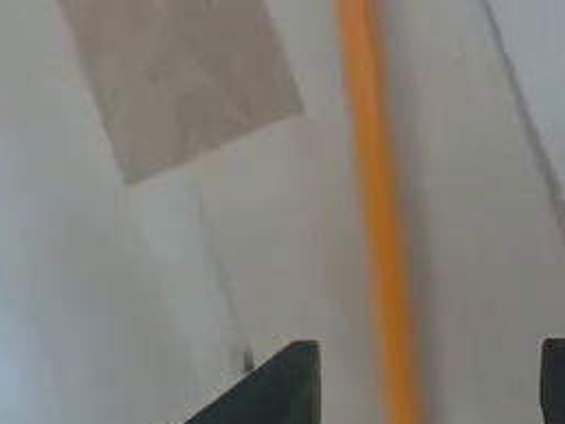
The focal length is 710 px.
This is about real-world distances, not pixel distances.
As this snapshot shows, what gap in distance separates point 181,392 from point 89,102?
7.0 cm

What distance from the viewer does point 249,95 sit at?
0.160 metres

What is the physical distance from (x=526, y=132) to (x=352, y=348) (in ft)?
0.192

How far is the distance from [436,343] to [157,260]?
66 mm

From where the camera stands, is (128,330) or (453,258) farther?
(128,330)

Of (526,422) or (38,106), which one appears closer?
(526,422)

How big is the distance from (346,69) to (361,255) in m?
0.040

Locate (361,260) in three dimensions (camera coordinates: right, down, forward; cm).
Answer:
(1.7, 1.0, 15.3)

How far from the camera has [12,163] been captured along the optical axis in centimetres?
17.9

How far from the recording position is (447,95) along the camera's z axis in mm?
147

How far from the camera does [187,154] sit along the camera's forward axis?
16.5 centimetres

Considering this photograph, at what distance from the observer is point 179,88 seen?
0.541ft

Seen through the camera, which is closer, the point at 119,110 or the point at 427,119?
the point at 427,119

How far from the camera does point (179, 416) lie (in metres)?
0.168

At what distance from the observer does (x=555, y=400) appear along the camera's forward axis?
95mm

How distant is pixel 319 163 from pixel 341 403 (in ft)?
0.173

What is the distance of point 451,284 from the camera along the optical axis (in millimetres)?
148

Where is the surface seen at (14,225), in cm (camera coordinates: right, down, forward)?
(-6.4, 0.3, 17.9)

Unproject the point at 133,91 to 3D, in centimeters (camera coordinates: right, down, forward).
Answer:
(-3.3, -2.7, 16.8)

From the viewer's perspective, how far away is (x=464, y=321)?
147 millimetres
